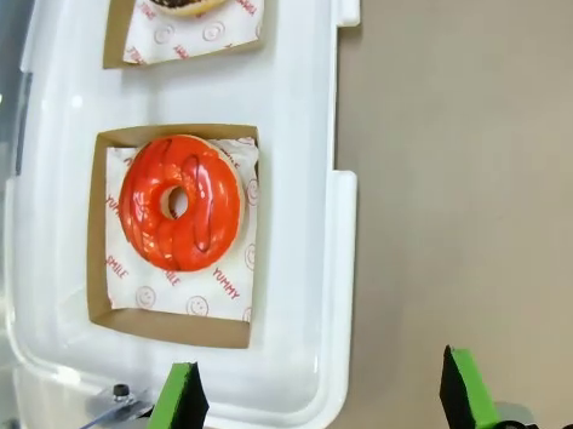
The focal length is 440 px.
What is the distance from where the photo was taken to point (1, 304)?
341 millimetres

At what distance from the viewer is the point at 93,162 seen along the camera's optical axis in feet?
1.005

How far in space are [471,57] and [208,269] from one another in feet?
0.793

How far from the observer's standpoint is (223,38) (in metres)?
0.315

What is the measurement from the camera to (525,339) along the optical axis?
259 millimetres

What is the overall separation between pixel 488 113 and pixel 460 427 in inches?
8.98

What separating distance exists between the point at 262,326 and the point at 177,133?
148 mm

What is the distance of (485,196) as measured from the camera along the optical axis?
0.270 m

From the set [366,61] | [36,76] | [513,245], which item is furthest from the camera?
[36,76]

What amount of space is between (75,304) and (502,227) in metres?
0.345

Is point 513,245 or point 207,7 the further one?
point 207,7

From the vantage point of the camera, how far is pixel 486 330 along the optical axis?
0.266m

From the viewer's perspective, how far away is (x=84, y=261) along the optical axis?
0.345 m

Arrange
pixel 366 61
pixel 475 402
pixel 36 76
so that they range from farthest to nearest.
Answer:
pixel 36 76, pixel 366 61, pixel 475 402

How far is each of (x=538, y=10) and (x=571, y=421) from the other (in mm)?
302

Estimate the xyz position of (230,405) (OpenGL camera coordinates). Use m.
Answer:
(-0.040, -0.134, -0.287)

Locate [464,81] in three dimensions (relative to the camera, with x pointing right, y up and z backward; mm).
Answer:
(121, 93, -276)

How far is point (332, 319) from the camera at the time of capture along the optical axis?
26.1cm

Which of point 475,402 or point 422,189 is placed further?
point 422,189

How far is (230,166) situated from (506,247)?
0.191 metres

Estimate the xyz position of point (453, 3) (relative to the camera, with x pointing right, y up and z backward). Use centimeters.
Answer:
(12.0, 15.6, -27.9)

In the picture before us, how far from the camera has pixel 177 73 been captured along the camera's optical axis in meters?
0.325
